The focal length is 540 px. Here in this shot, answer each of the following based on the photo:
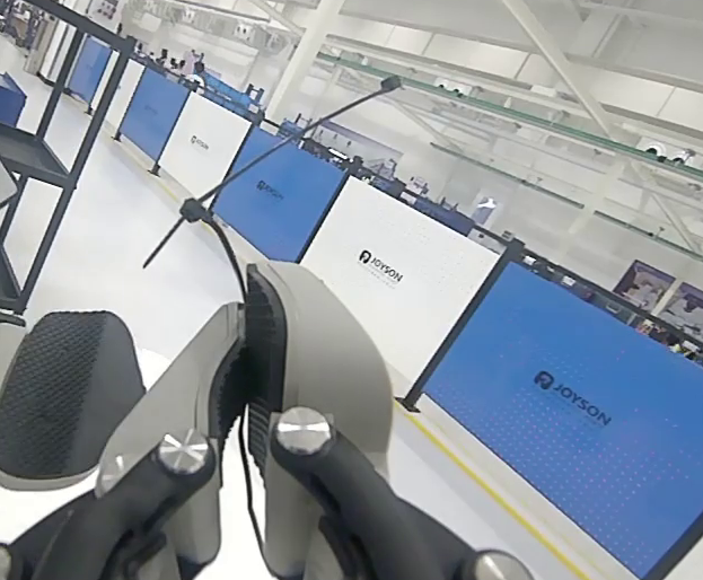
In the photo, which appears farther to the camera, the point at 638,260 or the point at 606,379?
the point at 638,260

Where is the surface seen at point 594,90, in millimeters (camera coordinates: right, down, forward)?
(2668, -2224, 6580)

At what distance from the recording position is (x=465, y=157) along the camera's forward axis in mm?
6708

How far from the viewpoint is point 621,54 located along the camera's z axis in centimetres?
643.5

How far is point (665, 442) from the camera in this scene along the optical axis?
2.75 m

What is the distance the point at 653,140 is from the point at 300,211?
4.21 meters

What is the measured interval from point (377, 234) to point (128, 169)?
2.94 metres

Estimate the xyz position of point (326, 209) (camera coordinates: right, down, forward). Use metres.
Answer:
(-0.166, -0.646, 4.230)

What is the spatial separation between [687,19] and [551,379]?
4905mm

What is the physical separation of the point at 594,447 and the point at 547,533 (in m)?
0.52

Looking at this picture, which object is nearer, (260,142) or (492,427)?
(492,427)

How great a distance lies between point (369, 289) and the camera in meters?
4.00

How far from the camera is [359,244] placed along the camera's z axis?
4.08 meters

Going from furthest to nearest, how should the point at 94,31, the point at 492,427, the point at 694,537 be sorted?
the point at 492,427 > the point at 694,537 > the point at 94,31

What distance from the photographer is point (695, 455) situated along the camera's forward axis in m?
2.67

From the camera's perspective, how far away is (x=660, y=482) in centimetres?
273.0

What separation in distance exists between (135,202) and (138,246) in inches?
42.84

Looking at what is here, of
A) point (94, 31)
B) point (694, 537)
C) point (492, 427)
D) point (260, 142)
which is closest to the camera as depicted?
point (94, 31)

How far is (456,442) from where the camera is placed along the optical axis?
343.1 centimetres

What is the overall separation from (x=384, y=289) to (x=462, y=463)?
49.09 inches

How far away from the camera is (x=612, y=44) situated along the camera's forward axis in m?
6.48

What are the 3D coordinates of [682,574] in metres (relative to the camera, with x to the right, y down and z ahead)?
(1.462, 1.255, 2.618)

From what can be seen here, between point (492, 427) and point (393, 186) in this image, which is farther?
point (393, 186)
